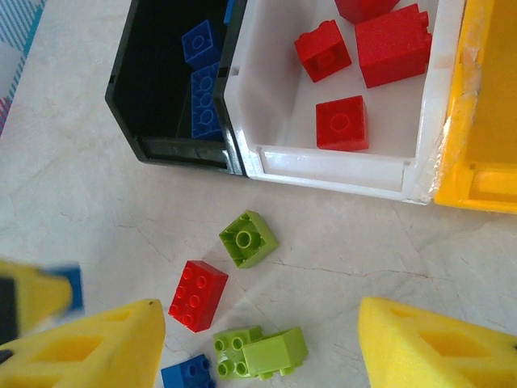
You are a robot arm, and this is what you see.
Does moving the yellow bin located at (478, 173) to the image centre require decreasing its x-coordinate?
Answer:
yes
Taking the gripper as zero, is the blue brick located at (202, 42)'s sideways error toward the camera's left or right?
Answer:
left
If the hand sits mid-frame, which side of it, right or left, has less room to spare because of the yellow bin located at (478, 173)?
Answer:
right
